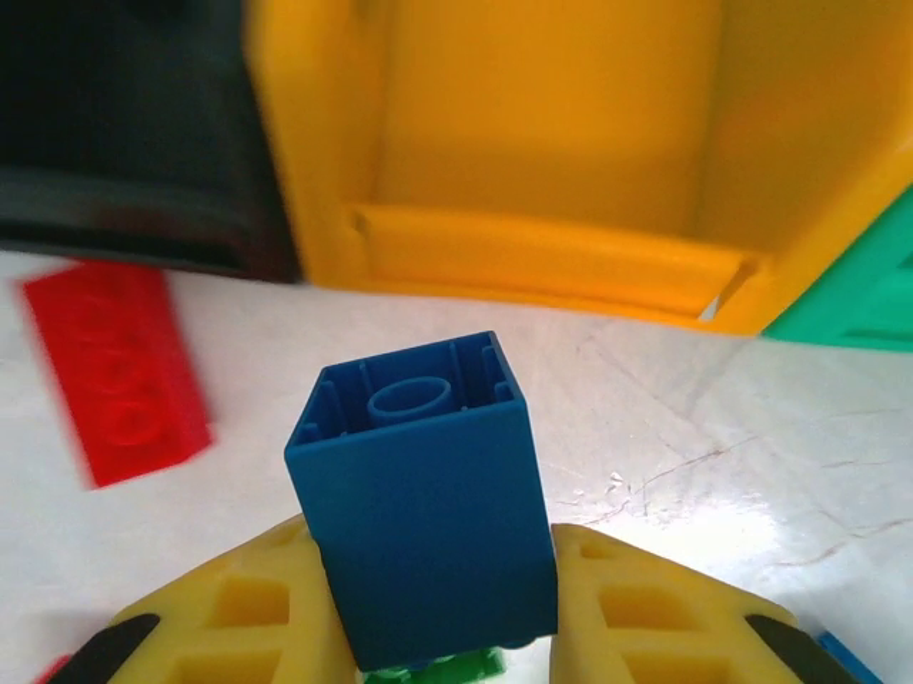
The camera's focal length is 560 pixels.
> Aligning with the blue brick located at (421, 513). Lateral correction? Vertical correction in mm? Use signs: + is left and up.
(4, 20)
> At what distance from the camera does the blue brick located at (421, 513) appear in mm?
73
